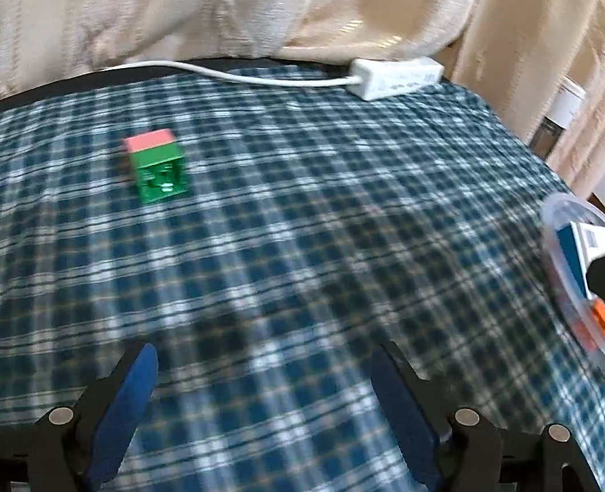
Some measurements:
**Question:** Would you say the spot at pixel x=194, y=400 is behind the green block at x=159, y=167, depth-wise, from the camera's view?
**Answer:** no

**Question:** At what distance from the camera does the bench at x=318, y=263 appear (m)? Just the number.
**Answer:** 0.217

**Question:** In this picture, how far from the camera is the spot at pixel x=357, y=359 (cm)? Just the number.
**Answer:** 18.0

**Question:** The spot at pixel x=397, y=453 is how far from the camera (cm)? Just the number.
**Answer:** 15.0

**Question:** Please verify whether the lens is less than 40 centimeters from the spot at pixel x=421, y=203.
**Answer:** yes

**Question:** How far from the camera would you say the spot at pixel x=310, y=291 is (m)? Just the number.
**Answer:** 0.203

